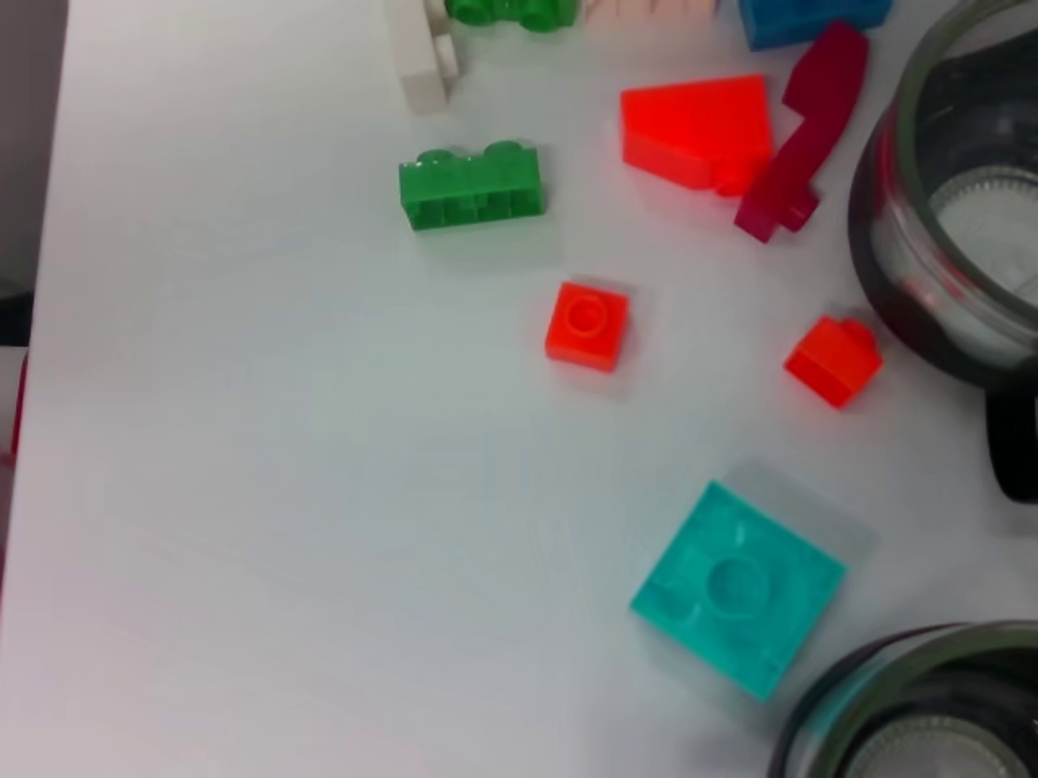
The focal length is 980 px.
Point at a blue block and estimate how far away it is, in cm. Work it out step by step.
Location: (740, 590)
Edge pixels: (670, 544), (806, 635)
Size in pixels = √((806 − 670)² + (635 − 544)²) = 164 px
Real size ≈ 3.1 cm
Distance = focal length × real size / size in pixels = 980 × 3.1 / 164 = 18.5 cm
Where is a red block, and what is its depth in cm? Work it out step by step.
Location: (586, 333)
Edge pixels: (578, 363), (596, 291)
Size in pixels = √((596 − 578)² + (363 − 291)²) = 74 px
Real size ≈ 1.6 cm
Distance = focal length × real size / size in pixels = 980 × 1.6 / 74 = 21.2 cm
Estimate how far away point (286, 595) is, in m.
0.214
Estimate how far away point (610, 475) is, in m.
0.215
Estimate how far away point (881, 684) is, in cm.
16.2
